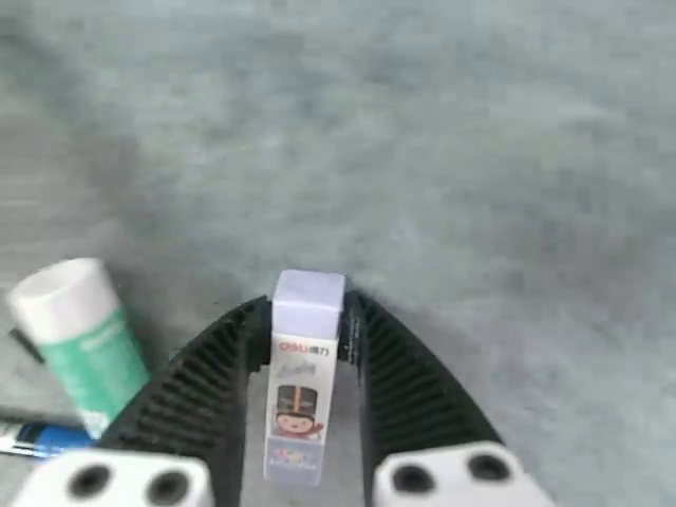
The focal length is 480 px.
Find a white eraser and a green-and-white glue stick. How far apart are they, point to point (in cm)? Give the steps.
White eraser: at (308, 298), depth ≈ 11.1 cm
Green-and-white glue stick: at (67, 306), depth ≈ 10.8 cm
Offset in the image plane ≈ 5.4 cm
Depth offset = 11.1 - 10.8 = 0.3 cm
Distance = √(offset in the image plane² + depth offset²) = √(5.4² + 0.3²) = 5.4 cm
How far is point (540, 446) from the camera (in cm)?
14.0
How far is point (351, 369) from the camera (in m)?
0.131
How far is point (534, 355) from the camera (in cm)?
12.5
